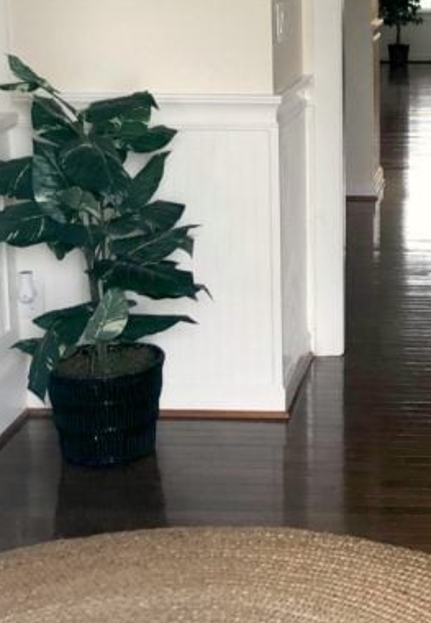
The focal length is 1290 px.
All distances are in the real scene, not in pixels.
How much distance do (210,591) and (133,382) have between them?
0.86 metres

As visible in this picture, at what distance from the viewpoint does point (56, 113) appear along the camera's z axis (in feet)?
11.8

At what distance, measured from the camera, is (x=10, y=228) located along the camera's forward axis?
3569 millimetres

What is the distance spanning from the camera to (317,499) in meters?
3.52

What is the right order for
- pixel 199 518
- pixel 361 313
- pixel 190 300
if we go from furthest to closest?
1. pixel 361 313
2. pixel 190 300
3. pixel 199 518

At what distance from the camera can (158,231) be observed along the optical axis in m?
3.71

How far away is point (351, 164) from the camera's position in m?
7.31

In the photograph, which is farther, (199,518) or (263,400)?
(263,400)

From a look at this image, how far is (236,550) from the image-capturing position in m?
3.20

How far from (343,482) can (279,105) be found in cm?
115

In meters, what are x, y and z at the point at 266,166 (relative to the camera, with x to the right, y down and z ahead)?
(0.16, -0.44, 3.95)

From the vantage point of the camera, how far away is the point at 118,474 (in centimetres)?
375

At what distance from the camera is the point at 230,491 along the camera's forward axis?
3593 mm

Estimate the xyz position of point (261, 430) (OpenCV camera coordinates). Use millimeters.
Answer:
(143, 362, 4049)

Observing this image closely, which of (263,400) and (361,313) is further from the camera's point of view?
(361,313)

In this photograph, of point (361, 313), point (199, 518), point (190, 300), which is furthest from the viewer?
point (361, 313)

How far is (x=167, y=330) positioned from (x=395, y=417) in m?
0.77

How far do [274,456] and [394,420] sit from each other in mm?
460

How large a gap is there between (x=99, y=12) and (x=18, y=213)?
0.74 metres

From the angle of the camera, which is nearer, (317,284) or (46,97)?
(46,97)

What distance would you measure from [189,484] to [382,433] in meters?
0.67

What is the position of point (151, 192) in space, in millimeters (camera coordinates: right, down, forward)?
(-181, -335, 3650)

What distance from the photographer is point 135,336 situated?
3.73 meters
